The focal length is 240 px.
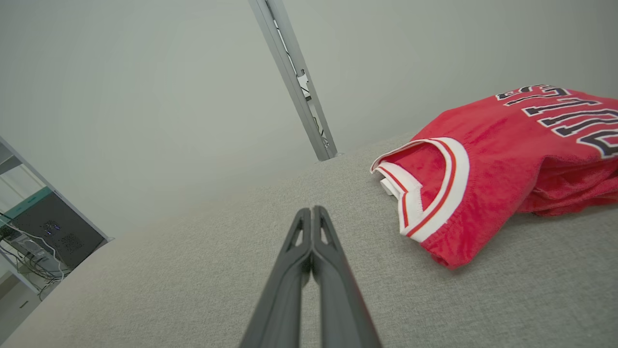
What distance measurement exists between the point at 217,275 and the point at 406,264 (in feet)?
0.70

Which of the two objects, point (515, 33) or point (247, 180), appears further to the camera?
point (247, 180)

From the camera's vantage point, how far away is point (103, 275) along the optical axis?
42.9 centimetres

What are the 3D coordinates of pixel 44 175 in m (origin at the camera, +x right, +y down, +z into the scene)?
(-0.947, 0.009, 0.813)

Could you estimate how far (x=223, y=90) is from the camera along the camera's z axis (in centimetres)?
66.8

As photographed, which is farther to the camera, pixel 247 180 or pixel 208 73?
pixel 247 180

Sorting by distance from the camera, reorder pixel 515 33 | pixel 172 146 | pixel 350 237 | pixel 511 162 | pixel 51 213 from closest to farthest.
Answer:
pixel 511 162 < pixel 350 237 < pixel 515 33 < pixel 172 146 < pixel 51 213

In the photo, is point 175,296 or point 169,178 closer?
point 175,296

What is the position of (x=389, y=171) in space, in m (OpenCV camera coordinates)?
(0.095, -0.002, 0.275)

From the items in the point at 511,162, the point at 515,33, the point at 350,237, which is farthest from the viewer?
the point at 515,33

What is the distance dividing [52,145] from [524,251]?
3.851 feet

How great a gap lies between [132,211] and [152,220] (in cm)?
7.9

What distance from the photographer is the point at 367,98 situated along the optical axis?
2.198 ft

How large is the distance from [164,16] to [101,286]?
61.5 centimetres

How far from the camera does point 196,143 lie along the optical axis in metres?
0.75

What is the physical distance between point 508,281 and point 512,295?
1.1 cm

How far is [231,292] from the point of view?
25.3 cm

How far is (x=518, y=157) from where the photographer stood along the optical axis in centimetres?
17.3

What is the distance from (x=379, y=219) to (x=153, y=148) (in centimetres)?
77.9

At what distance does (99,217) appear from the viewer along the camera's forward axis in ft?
3.02

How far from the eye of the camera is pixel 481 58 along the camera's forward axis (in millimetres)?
590

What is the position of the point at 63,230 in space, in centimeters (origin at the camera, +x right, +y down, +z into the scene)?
(-130.6, 30.9, 121.9)

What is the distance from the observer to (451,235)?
0.18m
